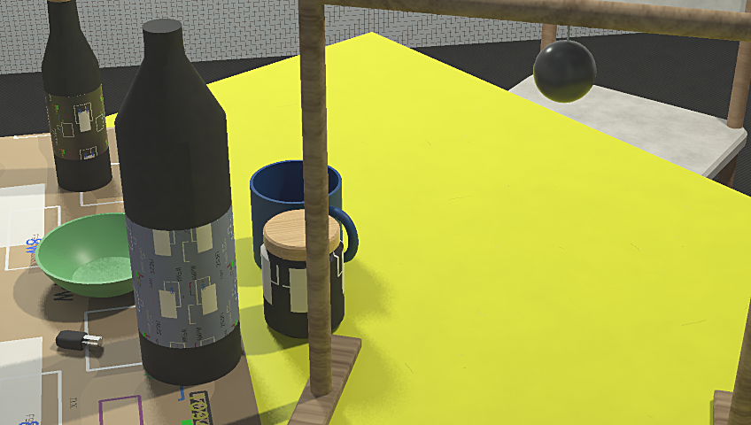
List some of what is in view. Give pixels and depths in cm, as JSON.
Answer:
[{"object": "bottle", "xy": [179, 215], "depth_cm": 96.7}, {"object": "jar", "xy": [291, 274], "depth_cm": 107.0}]

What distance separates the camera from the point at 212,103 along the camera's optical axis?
3.147 ft

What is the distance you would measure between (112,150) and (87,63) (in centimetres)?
16.9

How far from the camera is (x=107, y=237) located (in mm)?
1229

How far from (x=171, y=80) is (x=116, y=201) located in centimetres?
42.4

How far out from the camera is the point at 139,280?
3.325ft

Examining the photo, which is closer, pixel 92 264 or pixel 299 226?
pixel 299 226

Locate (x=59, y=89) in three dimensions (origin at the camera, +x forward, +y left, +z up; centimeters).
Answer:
(128.5, 33.1, 12.9)

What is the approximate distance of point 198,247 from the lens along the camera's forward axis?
987mm

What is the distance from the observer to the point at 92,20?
3485 millimetres

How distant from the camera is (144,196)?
96.2cm

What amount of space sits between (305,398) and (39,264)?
307 mm

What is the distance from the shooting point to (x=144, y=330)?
3.411 feet

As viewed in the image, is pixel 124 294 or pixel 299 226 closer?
pixel 299 226

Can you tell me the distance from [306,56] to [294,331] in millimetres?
319

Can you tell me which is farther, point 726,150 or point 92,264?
point 726,150

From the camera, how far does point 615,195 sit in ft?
4.406

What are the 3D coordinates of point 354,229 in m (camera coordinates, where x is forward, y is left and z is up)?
(1.160, 0.020, -0.016)
